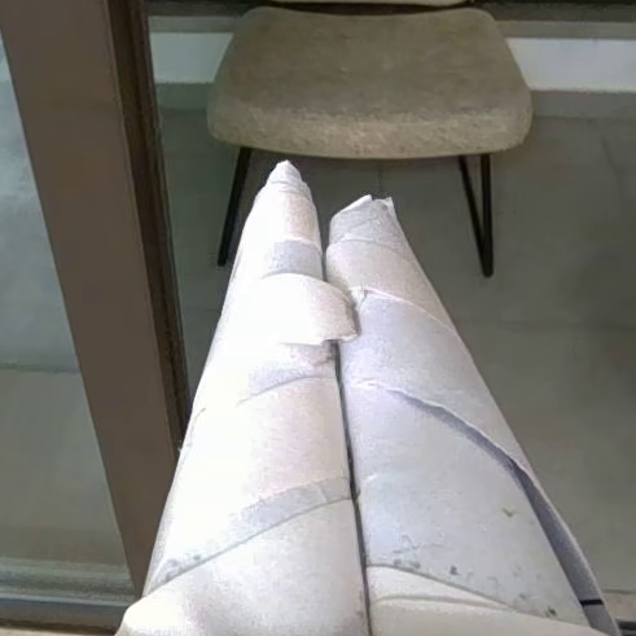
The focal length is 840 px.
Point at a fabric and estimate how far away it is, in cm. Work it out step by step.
Pixel: (342, 84)
Opposite edges: (215, 82), (525, 84)
Size in pixels = sqrt((525 - 215)^2 + (84 - 82)^2) = 310 px
Actual size: about 58.2 cm
Distance from the camera = focal length * actual size / size in pixels = 840 * 58.2 / 310 = 157.7 cm
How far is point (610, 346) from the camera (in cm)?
157.9
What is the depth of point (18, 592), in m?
1.14
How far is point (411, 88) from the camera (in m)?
1.57
